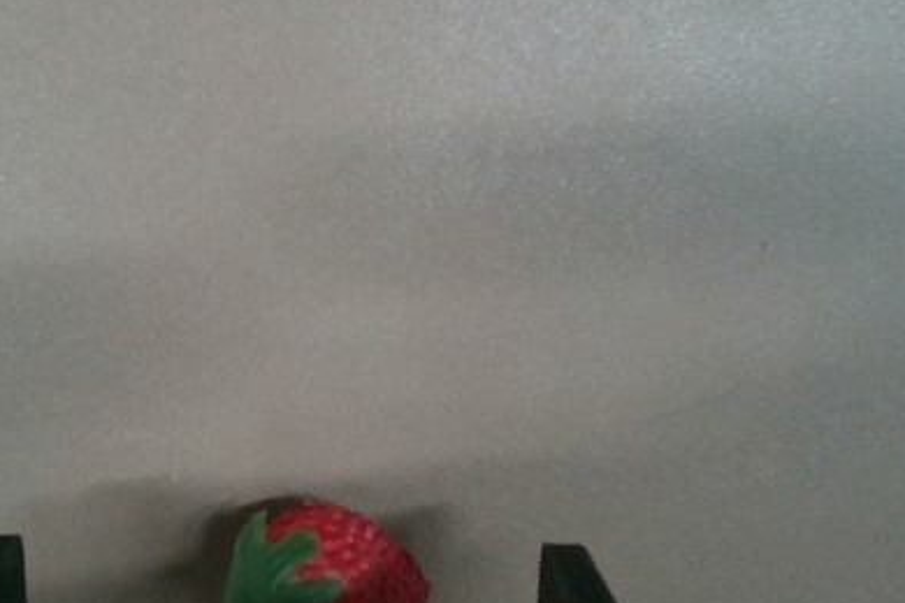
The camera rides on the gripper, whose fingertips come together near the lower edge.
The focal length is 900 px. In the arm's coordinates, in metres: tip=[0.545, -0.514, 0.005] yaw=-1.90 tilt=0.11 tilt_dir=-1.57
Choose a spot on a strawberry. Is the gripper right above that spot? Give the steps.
Strawberry: at (323, 592)
Spot straight below the gripper: (282, 595)
Offset right in the image ≈ 0.006 m
Offset up in the image ≈ 0.007 m
Image right, in the arm's axes = (cos(yaw), sin(yaw)) = (cos(-1.90), sin(-1.90)) = (-0.323, -0.946)
Image up, in the arm's axes = (-sin(yaw), cos(yaw)) = (0.946, -0.323)
Move = offset right × image right + offset up × image up = 0.006 × (-0.323, -0.946) + 0.007 × (0.946, -0.323) = (0.005, -0.008) m
New position = tip + move = (0.545, -0.514) + (0.005, -0.008) = (0.550, -0.522) m
Distance to move = √(0.005² + (-0.008)²) = 0.009 m
Lined up (within 0.02 m)? 0.009 < 0.02, so yes
